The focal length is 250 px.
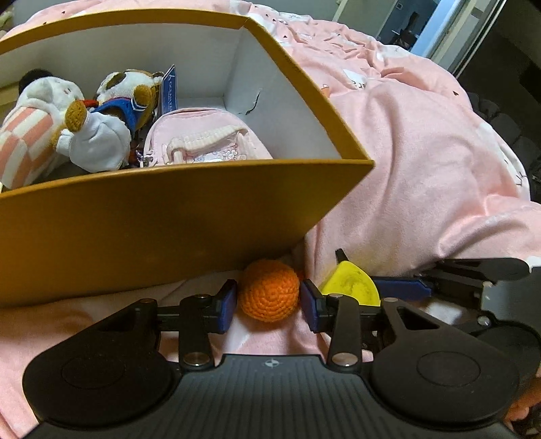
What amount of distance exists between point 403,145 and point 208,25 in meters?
0.213

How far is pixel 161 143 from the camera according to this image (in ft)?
0.500

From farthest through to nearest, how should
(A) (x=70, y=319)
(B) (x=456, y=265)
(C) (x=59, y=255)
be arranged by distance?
1. (B) (x=456, y=265)
2. (A) (x=70, y=319)
3. (C) (x=59, y=255)

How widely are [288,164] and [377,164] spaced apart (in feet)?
0.411

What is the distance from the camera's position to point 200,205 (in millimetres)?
91

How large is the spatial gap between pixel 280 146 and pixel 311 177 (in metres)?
0.095

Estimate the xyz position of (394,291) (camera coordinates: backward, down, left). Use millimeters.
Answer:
(-179, 50, -95)

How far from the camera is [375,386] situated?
49mm

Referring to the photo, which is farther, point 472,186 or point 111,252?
point 472,186

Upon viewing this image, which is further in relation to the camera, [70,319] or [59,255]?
[70,319]

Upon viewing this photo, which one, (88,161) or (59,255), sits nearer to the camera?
(59,255)

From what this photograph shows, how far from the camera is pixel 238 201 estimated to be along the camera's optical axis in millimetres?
100

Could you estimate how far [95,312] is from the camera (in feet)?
0.407

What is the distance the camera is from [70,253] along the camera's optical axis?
3.18 inches

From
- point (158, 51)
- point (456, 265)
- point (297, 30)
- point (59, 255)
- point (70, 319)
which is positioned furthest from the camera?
point (297, 30)

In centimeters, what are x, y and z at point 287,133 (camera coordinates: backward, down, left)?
(-17.8, -6.9, -1.0)

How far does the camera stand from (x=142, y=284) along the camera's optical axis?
14.3 centimetres

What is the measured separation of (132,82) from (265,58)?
0.112 m

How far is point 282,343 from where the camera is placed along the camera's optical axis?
166mm

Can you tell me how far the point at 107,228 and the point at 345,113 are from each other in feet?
0.724

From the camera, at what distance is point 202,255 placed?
0.454 ft

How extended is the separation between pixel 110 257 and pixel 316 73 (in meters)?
0.407

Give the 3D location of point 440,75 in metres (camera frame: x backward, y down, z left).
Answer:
(-0.385, -0.328, -0.360)
